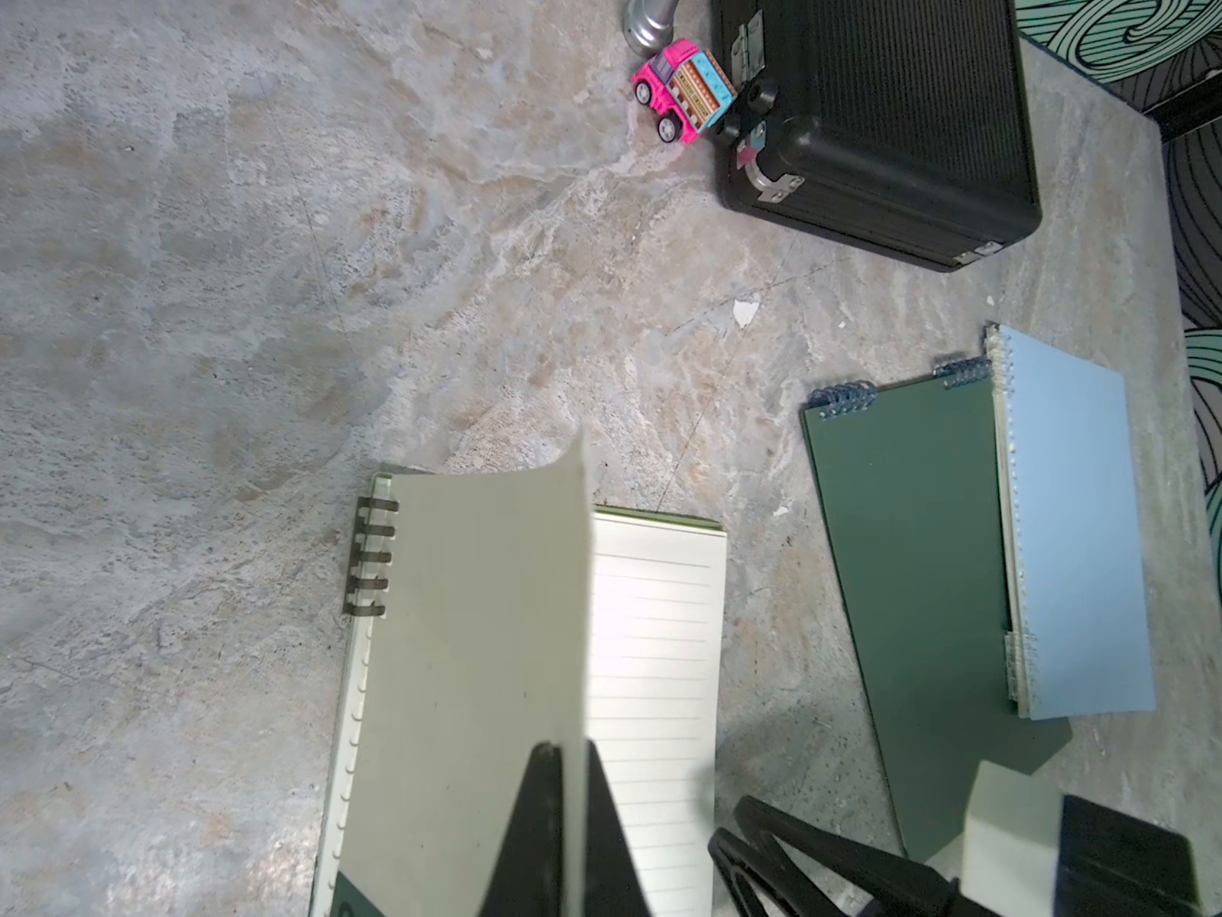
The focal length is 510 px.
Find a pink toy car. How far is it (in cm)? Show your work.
Pixel: (682, 84)
Edge pixels: (652, 57), (709, 126)
Size in pixels = √((709 − 652)² + (126 − 57)²) = 89 px
True size ≈ 4.6 cm
Distance = focal length × true size / size in pixels = 510 × 4.6 / 89 = 26.4 cm
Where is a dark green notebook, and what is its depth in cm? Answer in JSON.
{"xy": [901, 453], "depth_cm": 34.0}
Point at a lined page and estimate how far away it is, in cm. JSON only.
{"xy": [657, 562], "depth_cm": 26.6}
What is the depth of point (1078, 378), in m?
0.422
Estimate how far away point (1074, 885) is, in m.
0.136
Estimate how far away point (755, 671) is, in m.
0.284
